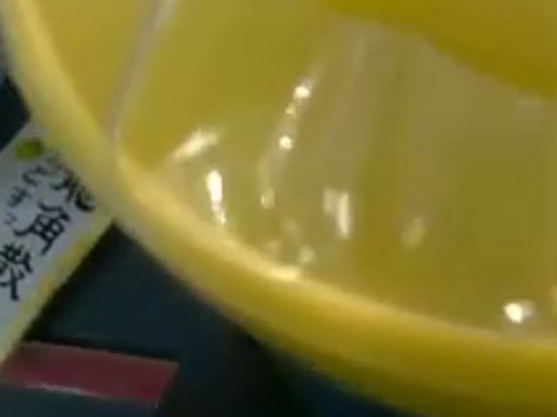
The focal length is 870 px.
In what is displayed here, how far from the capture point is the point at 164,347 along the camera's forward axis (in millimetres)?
615

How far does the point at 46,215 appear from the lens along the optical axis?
0.673 meters

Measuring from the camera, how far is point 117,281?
25.66 inches

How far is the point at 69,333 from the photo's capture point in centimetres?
64.5

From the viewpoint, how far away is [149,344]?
620mm
